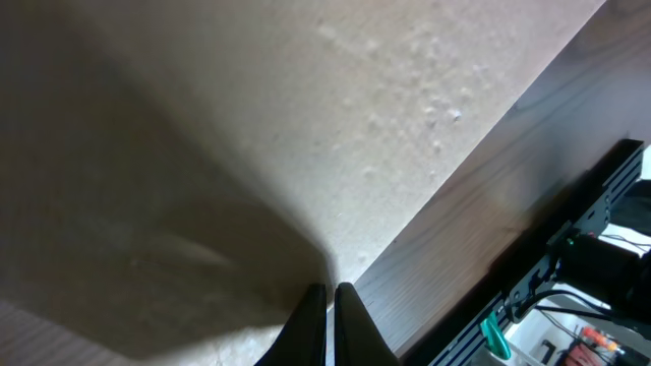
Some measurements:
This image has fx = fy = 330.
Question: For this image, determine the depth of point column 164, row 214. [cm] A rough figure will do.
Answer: It's 7 cm away.

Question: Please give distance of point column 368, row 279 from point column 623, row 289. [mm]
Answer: They're about 261 mm apart.

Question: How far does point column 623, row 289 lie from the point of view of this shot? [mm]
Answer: I'd say 322 mm.

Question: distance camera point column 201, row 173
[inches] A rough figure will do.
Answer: Looks like 3 in.

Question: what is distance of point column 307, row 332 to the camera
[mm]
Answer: Depth: 67 mm.

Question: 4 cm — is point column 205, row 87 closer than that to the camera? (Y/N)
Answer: N

